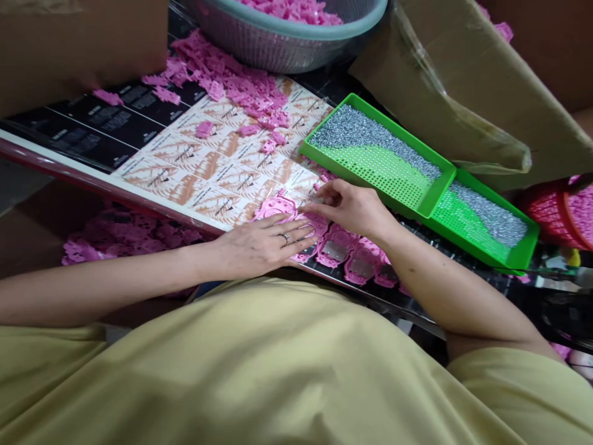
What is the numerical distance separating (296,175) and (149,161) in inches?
7.40

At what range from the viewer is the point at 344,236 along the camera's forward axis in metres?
0.301

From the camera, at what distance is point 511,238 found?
1.340ft

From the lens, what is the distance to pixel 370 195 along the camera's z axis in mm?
233

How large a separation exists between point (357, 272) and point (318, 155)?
0.233 m

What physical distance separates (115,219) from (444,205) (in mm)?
824

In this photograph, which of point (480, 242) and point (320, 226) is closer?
point (320, 226)

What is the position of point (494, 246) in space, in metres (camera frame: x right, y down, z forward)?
(0.386, 0.062, 0.398)

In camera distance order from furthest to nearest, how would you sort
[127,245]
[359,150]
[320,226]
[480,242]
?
[127,245]
[480,242]
[359,150]
[320,226]

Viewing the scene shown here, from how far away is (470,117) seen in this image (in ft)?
0.958

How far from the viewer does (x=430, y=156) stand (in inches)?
13.66

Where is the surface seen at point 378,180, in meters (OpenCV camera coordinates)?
(0.133, -0.091, 0.323)

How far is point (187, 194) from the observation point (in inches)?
9.47

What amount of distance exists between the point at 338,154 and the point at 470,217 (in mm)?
304

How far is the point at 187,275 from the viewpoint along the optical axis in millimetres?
189

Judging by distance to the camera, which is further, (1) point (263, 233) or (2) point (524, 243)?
(2) point (524, 243)

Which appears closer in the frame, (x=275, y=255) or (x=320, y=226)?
(x=275, y=255)

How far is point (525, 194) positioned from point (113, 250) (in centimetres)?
103.6

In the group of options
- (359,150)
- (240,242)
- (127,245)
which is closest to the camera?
(240,242)

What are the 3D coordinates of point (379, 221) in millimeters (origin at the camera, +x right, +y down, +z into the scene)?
(93, -1, 223)

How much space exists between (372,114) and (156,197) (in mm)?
353

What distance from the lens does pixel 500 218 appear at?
1.308 ft

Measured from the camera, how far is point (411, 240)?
0.221 meters
